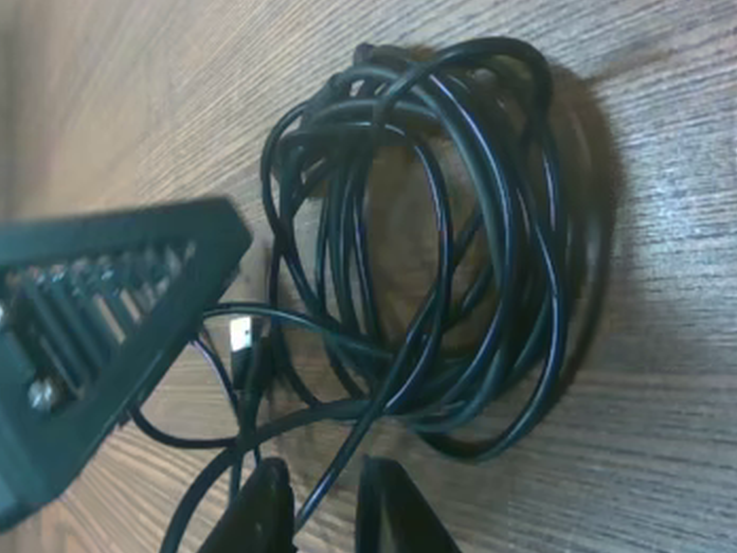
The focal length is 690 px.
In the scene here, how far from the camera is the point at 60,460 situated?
147 mm

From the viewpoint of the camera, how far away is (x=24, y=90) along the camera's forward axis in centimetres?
78.5

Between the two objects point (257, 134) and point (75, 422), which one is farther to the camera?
point (257, 134)

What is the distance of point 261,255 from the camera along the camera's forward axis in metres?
0.28

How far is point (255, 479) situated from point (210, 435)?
0.25m

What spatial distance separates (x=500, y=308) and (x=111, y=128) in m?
0.39

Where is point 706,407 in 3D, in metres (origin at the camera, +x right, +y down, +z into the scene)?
(0.061, 0.024, 0.130)

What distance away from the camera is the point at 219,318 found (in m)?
0.31

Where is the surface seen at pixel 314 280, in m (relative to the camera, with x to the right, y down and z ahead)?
(-0.019, 0.001, 0.239)

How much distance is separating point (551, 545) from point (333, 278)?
94 millimetres

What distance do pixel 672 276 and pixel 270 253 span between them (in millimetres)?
167

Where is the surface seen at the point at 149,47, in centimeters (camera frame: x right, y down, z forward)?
(-13.0, -13.6, 39.4)

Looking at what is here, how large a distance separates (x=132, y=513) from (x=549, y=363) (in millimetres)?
362

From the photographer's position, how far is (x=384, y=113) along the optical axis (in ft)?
0.57

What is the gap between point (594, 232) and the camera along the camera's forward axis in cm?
14.8

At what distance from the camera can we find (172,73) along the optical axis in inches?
14.15

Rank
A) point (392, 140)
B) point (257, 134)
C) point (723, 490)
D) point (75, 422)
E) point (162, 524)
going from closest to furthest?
1. point (723, 490)
2. point (75, 422)
3. point (392, 140)
4. point (257, 134)
5. point (162, 524)

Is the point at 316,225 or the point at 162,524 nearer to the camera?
the point at 316,225

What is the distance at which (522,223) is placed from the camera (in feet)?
0.49

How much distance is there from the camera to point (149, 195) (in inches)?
15.62

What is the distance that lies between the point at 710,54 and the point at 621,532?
0.313ft

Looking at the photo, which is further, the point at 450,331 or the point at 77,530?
the point at 77,530

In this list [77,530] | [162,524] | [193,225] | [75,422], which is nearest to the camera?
[75,422]
